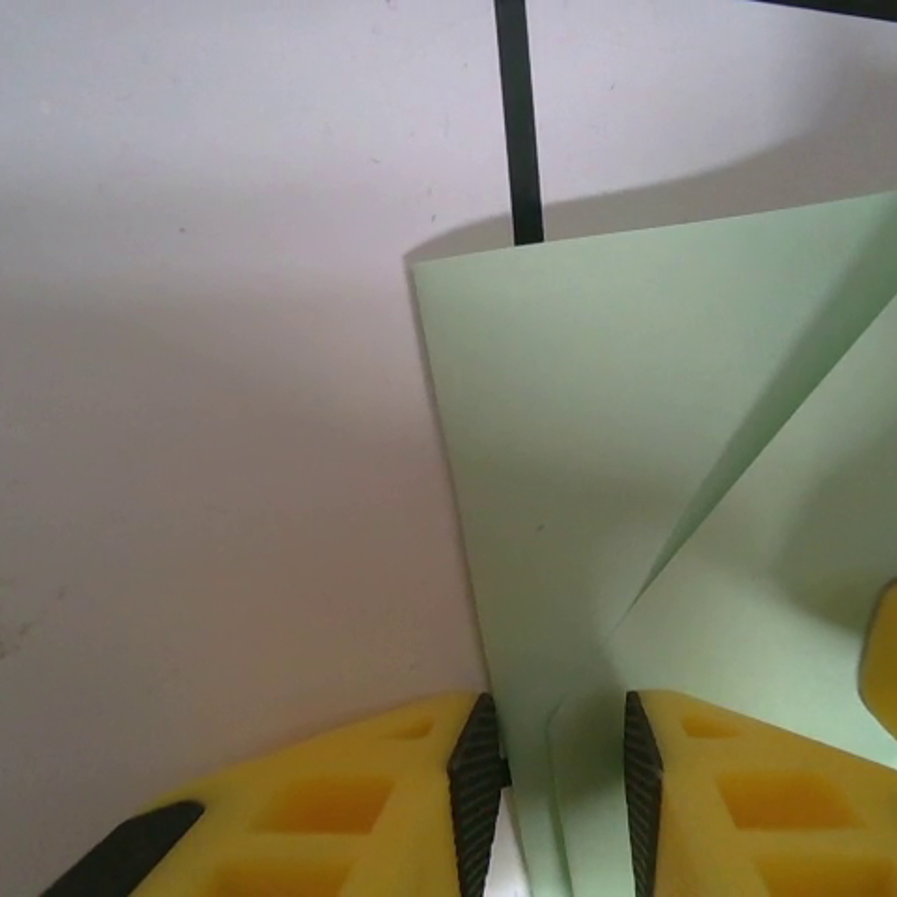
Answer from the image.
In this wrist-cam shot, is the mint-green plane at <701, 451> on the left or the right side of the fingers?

Confirmed: right.

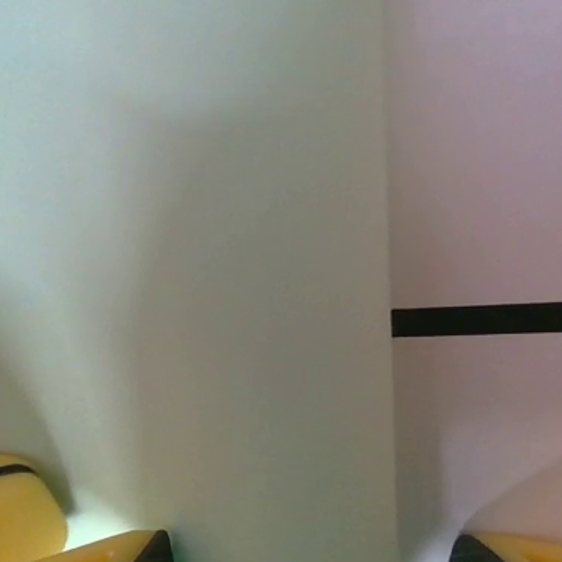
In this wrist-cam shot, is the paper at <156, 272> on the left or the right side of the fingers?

Confirmed: left.

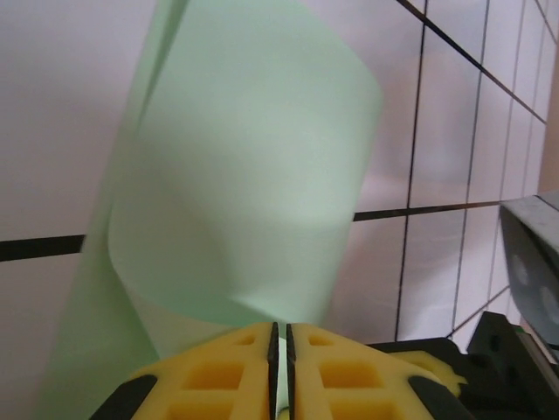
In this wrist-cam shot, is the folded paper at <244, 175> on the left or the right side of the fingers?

Confirmed: left.

